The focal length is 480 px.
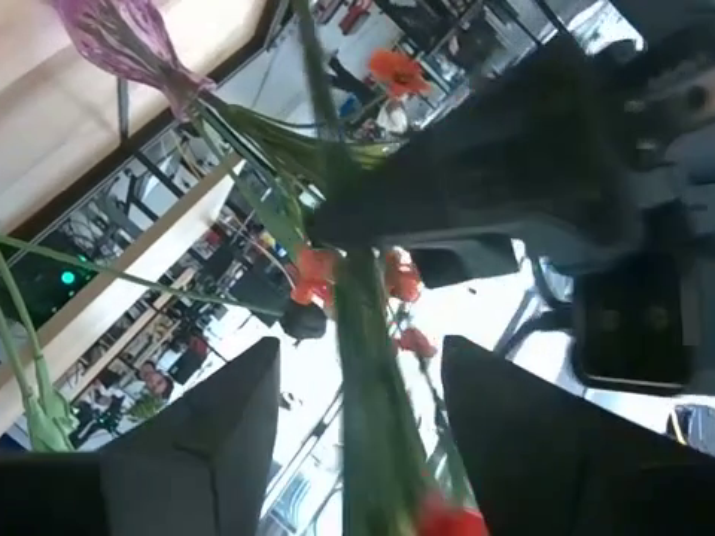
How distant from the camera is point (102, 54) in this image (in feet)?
1.01

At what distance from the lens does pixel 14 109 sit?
1.139 feet

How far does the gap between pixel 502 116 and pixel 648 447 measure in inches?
3.77

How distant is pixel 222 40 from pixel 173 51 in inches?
11.92

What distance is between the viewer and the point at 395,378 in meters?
0.13

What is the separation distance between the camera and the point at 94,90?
42.6 cm

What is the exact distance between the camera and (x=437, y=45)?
177.90 inches

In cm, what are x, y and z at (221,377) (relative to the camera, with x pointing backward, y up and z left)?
(-8.0, -1.9, 2.3)

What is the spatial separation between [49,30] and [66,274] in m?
2.74

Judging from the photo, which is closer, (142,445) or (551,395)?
(142,445)

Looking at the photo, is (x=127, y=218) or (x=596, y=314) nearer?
(x=596, y=314)

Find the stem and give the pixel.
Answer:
[356,371]

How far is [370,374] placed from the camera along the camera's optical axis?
0.13m

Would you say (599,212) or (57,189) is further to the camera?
(57,189)

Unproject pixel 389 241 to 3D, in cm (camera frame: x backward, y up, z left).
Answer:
(-13.6, 0.7, -0.8)

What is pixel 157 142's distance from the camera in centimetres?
59.5

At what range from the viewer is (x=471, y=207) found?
131 millimetres

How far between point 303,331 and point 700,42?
1.067ft
